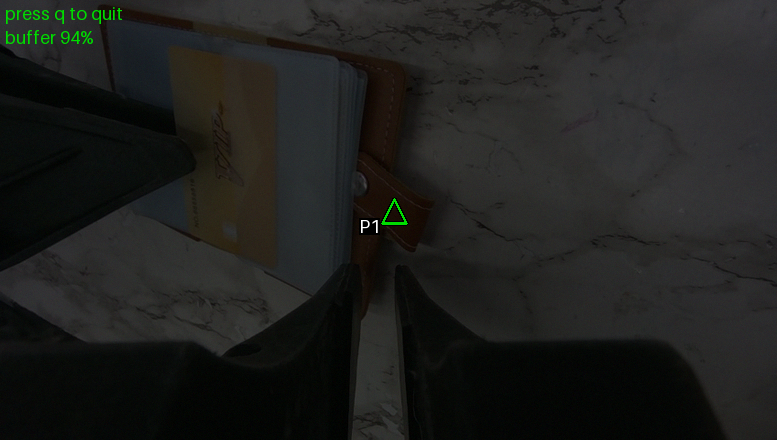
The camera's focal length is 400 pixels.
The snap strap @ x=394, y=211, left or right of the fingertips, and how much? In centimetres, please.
right 0.6
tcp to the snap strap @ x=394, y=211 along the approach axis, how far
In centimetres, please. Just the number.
1.1
